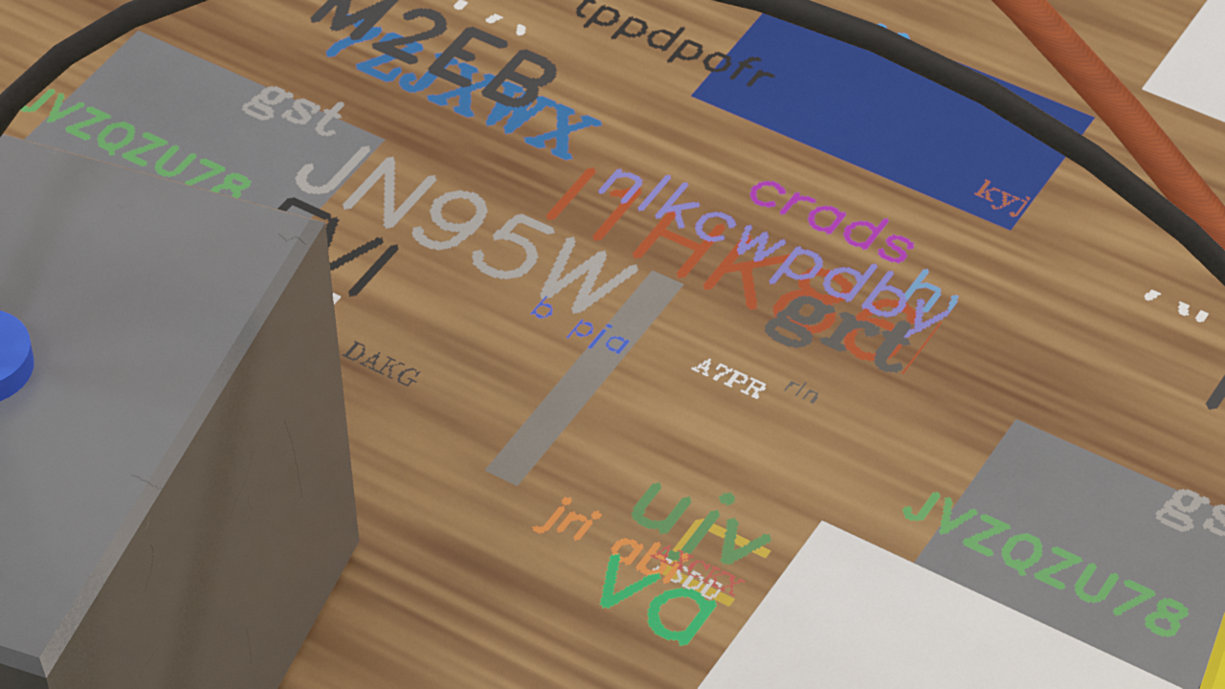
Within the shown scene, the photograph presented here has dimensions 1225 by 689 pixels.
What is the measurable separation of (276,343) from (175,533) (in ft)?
0.14

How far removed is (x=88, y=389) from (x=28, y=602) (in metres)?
0.05

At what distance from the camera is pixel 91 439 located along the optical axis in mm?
567

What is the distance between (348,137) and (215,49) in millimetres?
44

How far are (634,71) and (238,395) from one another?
8.23 inches

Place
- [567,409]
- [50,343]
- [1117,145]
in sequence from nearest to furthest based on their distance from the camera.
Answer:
[50,343]
[567,409]
[1117,145]

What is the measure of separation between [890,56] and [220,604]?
24.1 cm

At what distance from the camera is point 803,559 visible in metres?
0.67

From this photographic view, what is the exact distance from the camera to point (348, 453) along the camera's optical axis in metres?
0.65

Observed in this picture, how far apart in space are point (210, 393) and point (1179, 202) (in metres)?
0.17

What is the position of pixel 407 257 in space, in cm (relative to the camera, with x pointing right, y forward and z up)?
(-4.5, 72.8, 1.9)

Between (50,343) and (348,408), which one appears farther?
(348,408)

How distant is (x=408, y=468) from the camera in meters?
0.69

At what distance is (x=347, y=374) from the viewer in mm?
705

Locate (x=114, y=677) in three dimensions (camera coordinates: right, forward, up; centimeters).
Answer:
(-8.5, 56.4, -5.7)

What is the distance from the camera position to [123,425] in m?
0.57

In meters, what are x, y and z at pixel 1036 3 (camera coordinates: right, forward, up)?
(0.067, 0.525, 0.054)

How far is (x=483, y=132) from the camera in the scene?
0.75m

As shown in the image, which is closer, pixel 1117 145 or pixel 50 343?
pixel 50 343

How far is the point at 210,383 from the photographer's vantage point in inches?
22.64

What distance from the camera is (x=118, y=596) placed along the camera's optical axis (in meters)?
0.56

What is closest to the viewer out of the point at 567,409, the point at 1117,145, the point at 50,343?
the point at 50,343

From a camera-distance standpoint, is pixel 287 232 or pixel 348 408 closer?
pixel 287 232
